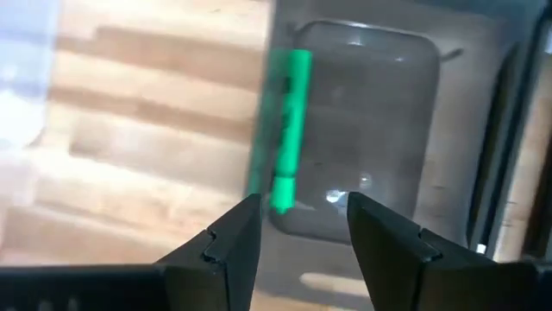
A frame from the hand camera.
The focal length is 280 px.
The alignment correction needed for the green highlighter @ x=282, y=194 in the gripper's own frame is 10 mm to the left and 47 mm down.
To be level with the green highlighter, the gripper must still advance 93 mm.
